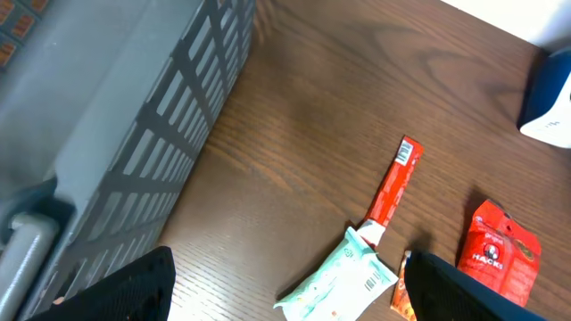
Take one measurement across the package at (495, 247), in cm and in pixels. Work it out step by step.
Actual size ≈ 9.2 cm
Endpoints: (469, 231), (537, 273)
Size in the image = √((537 - 469)² + (273 - 231)²) = 80 px
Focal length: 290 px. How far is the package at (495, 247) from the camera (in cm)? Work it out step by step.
Distance = focal length · actual size / size in the image = 290 · 9.2 / 80 = 33.4 cm
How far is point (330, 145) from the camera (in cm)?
38.1
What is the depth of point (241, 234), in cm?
35.5
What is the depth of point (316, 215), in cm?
36.5
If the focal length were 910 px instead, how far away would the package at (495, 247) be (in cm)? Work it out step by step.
Distance = focal length · actual size / size in the image = 910 · 9.2 / 80 = 104.7 cm
